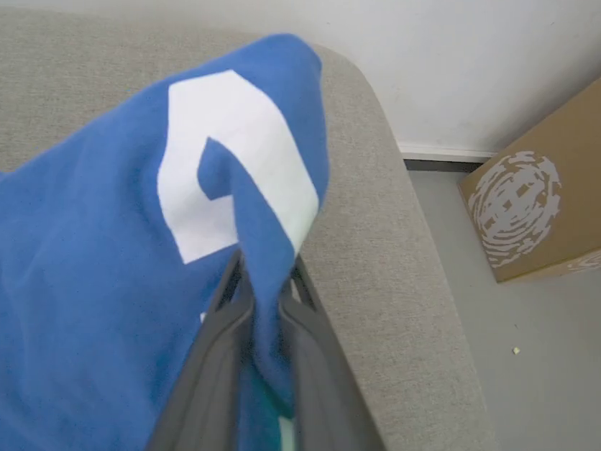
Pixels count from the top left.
Q1. Depth of the point at 583,203 from the viewer? (Unit: cm) Round it. Answer in JSON.
A1. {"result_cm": 60}

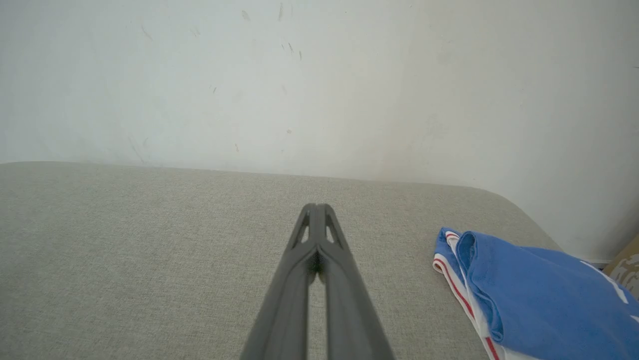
Q2. Depth of the garment seen at 539,300 from the viewer? (Unit: cm) Round it. Answer in JSON.
A2. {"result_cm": 21}

